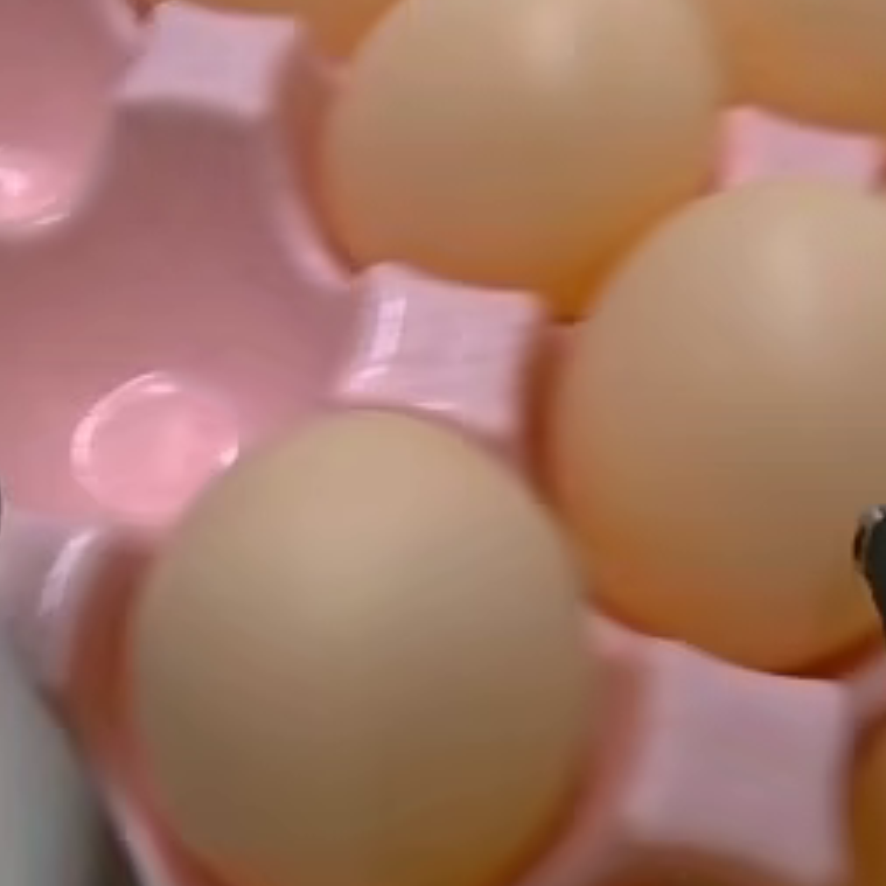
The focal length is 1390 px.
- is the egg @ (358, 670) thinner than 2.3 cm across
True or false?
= False.
